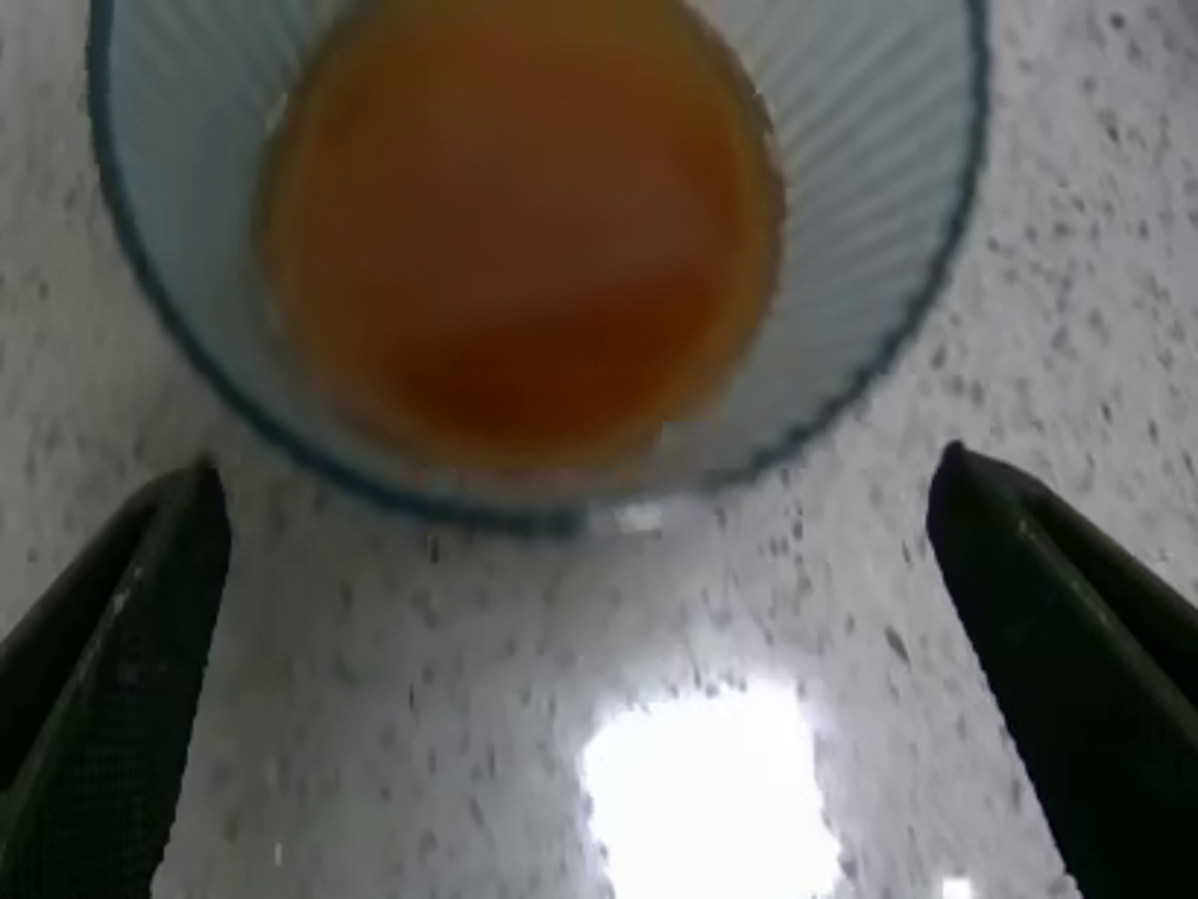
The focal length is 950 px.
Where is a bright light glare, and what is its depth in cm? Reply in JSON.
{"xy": [713, 797], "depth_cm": 20.1}
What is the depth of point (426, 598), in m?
0.20
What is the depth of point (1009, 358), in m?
0.20
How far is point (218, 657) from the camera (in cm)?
19.6
